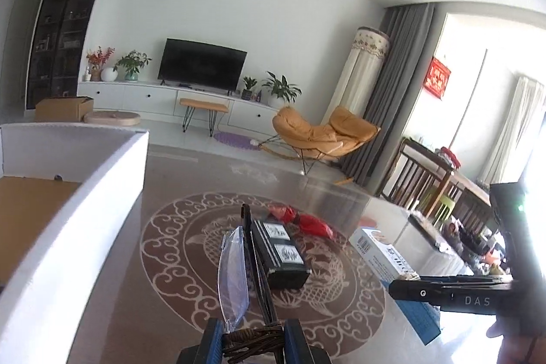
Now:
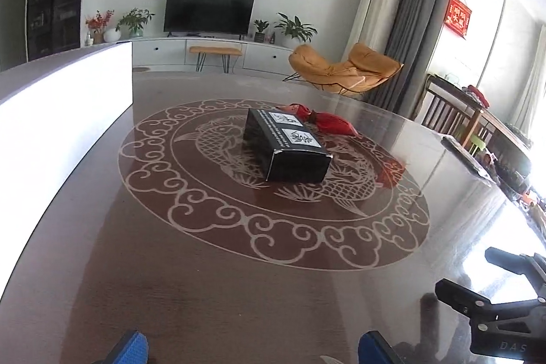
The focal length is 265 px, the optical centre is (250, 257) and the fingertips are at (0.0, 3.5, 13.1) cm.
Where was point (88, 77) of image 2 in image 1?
[119, 180]
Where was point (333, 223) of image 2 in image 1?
[308, 325]
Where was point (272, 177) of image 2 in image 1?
[265, 286]
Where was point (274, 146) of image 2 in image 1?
[269, 264]
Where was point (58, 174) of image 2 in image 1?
[95, 270]
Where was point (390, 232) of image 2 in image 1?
[350, 327]
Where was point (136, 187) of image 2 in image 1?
[162, 290]
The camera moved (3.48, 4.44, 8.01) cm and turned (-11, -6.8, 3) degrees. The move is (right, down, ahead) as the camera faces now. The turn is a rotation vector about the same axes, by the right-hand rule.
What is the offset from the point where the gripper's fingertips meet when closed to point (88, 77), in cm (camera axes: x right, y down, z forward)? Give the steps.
Same point in image 1: (119, 180)
Lens distortion: too large to triangulate
Depth ≈ 17.5 cm
Right of the camera ≈ -15.6 cm
Down from the camera ≈ -17.4 cm
From the fingertips = (right, down, depth) − fingertips = (-15.6, -17.4, 17.5) − (0.0, 3.5, 13.1) = (-15.6, -20.9, 4.4) cm
Is that point where the fingertips would close? no
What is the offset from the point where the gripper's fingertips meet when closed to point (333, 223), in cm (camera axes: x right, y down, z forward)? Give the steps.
Same point in image 1: (308, 325)
Lens distortion: too large to triangulate
Depth ≈ 20.9 cm
Right of the camera ≈ 6.9 cm
Down from the camera ≈ -2.8 cm
From the fingertips = (right, down, depth) − fingertips = (6.9, -2.8, 20.9) − (0.0, 3.5, 13.1) = (6.9, -6.3, 7.8) cm
Is that point where the fingertips would close? no
